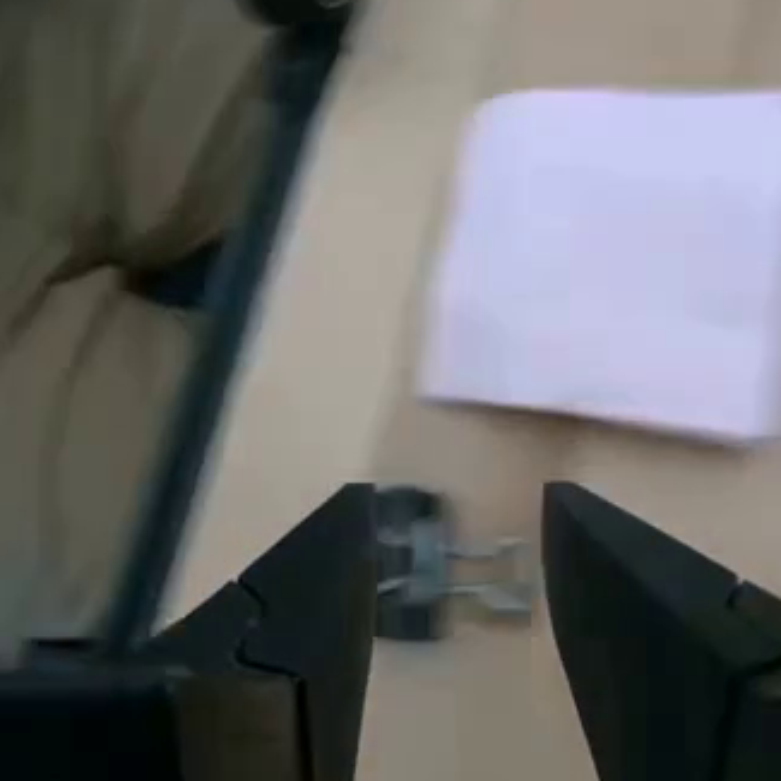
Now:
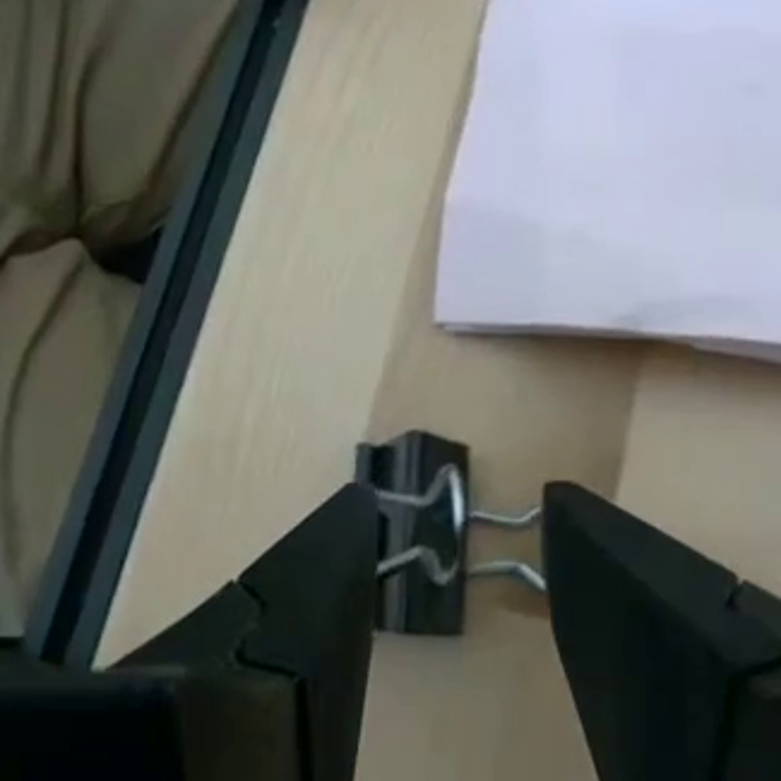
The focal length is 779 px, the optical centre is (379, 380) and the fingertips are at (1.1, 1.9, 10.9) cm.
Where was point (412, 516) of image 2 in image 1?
[403, 550]
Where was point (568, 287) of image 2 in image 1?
[521, 372]
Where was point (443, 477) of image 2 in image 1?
[425, 520]
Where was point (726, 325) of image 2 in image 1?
[638, 408]
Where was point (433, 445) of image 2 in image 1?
[417, 495]
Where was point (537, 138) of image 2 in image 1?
[501, 251]
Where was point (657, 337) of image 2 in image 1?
[586, 416]
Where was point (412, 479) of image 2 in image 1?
[402, 523]
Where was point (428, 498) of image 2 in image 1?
[416, 534]
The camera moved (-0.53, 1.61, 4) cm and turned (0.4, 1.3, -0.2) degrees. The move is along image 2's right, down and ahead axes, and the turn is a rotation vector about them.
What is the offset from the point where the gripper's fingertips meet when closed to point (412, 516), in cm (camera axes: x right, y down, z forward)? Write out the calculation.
Match in image 1: (403, 550)
Lens distortion: small
Without the rotation = (403, 550) rotated by (-0.4, -1.3, 0.2) degrees = (385, 556)
Disparity in y = 556 - 516 = 40 px
Pixels from centre = 556 - 380 = 176 px
Depth = (focal length * move down - pixels from centre * move ahead) / disparity = (779 * 1.61 - 176 * 4) / 40 = (1254.19 - 704) / 40 = 550.19 / 40 = 13.8 cm
Right of the camera = (x - centre x) * depth / focal length = (412 - 379) * 13.8 / 779 = 0.6 cm
Down from the camera = (y - centre y) * depth / focal length = (516 - 380) * 13.8 / 779 = 2.4 cm
From the fingertips = (right, down, depth) - fingertips = (0.6, 2.4, 13.8) - (1.1, 1.9, 10.9) = (-0.5, 0.5, 2.9) cm
Would the fingertips close on that exact spot? no
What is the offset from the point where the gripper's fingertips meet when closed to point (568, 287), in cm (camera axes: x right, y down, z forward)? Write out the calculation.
Match in image 1: (521, 372)
Lens distortion: small
Without the rotation = (521, 372) rotated by (-0.4, -1.3, 0.2) degrees = (503, 378)
Disparity in y = 378 - 287 = 91 px
Pixels from centre = 378 - 380 = -2 px
Depth = (focal length * move down - pixels from centre * move ahead) / disparity = (779 * 1.61 - (-2) * 4) / 91 = (1254.19 - (-8)) / 91 = 1262.19 / 91 = 13.9 cm
Right of the camera = (x - centre x) * depth / focal length = (568 - 379) * 13.9 / 779 = 3.4 cm
Down from the camera = (y - centre y) * depth / focal length = (287 - 380) * 13.9 / 779 = -1.7 cm
From the fingertips = (right, down, depth) - fingertips = (3.4, -1.7, 13.9) - (1.1, 1.9, 10.9) = (2.3, -3.6, 3.0) cm
Would the fingertips close on that exact spot? no
